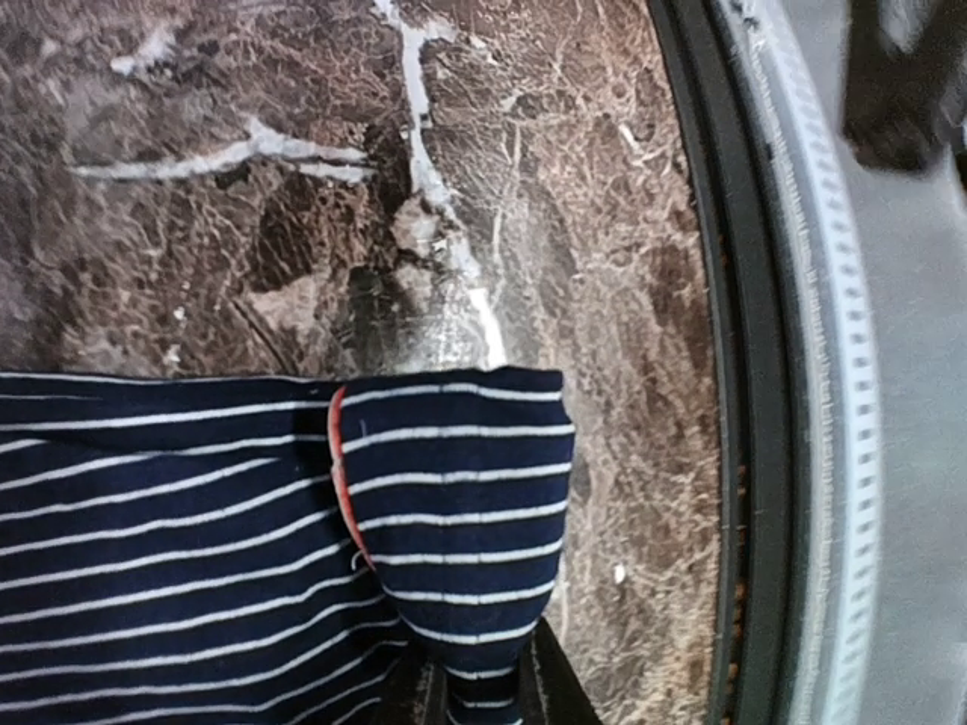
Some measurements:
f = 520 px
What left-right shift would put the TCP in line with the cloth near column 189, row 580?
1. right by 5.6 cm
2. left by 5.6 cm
2.
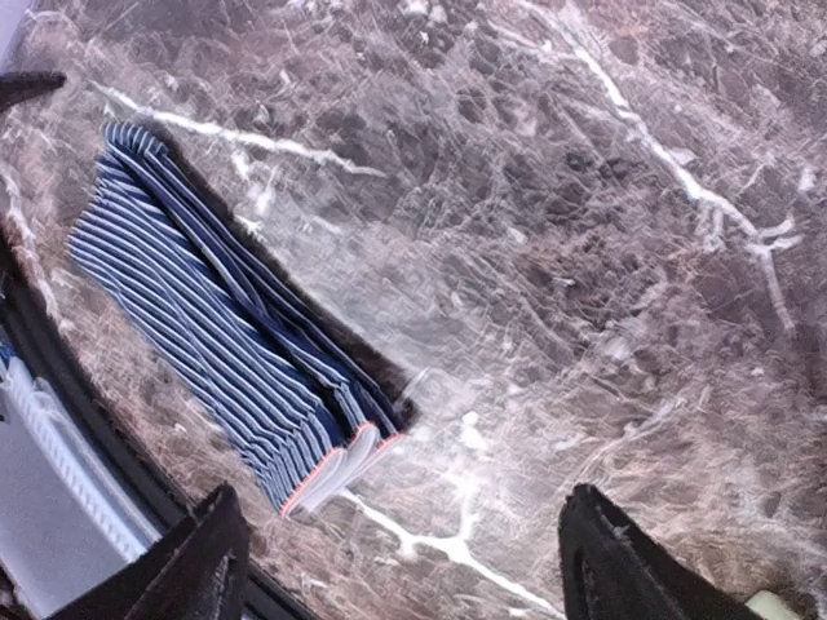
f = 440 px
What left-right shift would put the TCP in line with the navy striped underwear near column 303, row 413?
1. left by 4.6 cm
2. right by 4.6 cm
1.
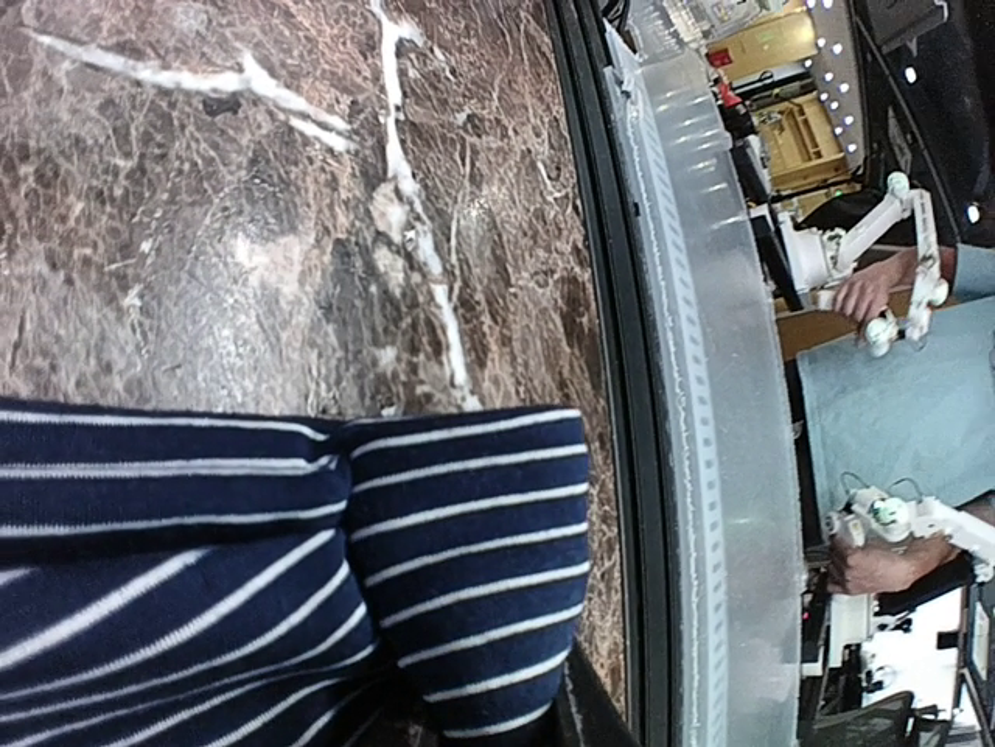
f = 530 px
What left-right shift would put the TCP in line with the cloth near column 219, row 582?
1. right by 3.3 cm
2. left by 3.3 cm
2.
